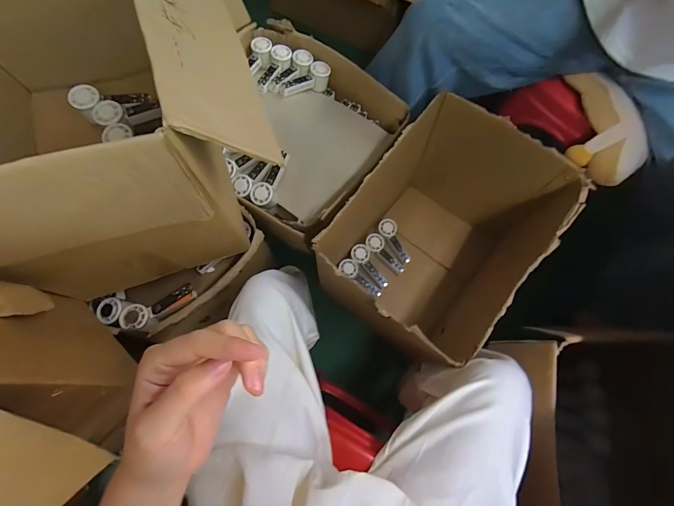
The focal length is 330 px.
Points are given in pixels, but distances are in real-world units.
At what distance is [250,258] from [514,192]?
688mm

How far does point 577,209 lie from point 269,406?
0.672 metres

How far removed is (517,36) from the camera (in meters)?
0.721

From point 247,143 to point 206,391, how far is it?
31.8cm

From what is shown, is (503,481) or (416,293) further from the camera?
(416,293)

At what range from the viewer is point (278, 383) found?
1.543ft

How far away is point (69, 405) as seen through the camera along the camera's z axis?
17.23 inches

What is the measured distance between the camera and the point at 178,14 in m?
0.419

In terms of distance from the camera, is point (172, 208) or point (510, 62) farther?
point (510, 62)

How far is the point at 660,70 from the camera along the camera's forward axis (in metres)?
0.625

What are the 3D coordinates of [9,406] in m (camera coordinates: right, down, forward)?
(-0.365, 0.171, 0.369)

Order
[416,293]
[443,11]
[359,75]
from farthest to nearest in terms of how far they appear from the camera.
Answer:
[416,293] > [359,75] > [443,11]

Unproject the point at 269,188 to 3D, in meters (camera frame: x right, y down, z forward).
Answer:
(-0.169, -0.161, 0.836)

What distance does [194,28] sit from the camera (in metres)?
0.437

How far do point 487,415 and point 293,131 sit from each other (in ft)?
2.722

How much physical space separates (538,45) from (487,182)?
0.319 m

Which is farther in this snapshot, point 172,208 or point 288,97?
point 288,97

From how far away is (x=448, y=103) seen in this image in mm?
785

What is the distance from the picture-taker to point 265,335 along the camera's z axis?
19.72 inches

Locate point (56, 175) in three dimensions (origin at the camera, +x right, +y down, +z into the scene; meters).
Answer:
(-0.282, -0.077, 0.333)

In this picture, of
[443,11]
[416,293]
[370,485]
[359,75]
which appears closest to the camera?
[370,485]

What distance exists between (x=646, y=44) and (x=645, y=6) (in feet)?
0.212

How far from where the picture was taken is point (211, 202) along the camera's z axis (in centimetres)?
45.7
